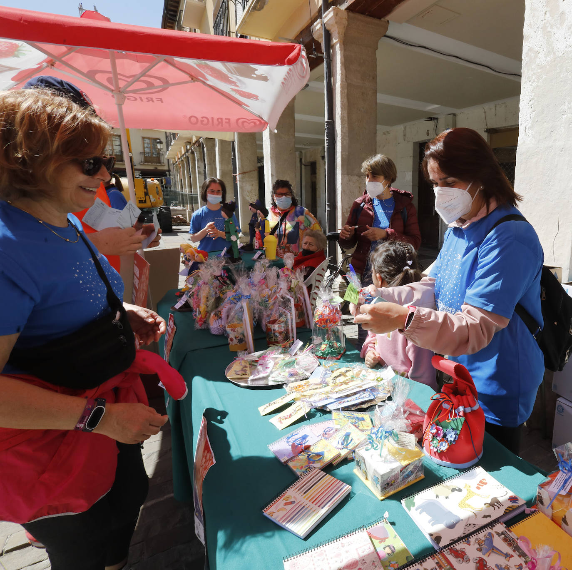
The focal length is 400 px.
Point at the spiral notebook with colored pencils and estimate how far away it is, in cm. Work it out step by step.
Pixel: (307, 501)
Endpoints: (274, 522), (339, 481)
Size in pixels = √((339 - 274)² + (522 - 481)²) = 77 px
True size ≈ 13.8 cm
Distance = focal length × true size / size in pixels = 400 × 13.8 / 77 = 71.7 cm
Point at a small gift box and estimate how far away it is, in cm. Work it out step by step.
Pixel: (389, 462)
Endpoints: (355, 473), (423, 450)
Size in pixels = √((423 - 355)² + (473 - 450)²) = 72 px
True size ≈ 13.2 cm
Distance = focal length × true size / size in pixels = 400 × 13.2 / 72 = 73.3 cm
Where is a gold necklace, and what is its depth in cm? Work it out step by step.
Pixel: (48, 226)
Endpoints: (6, 201), (79, 240)
Size in pixels = √((79 - 6)² + (240 - 201)²) = 83 px
True size ≈ 15.8 cm
Distance = focal length × true size / size in pixels = 400 × 15.8 / 83 = 76.1 cm
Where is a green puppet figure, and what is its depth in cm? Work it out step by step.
Pixel: (230, 228)
Endpoints: (226, 202), (236, 261)
Size in pixels = √((236 - 226)² + (261 - 202)²) = 60 px
True size ≈ 34.4 cm
Distance = focal length × true size / size in pixels = 400 × 34.4 / 60 = 229.3 cm
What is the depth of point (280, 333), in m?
1.352
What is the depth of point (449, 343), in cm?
78.7
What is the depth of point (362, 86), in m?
2.981
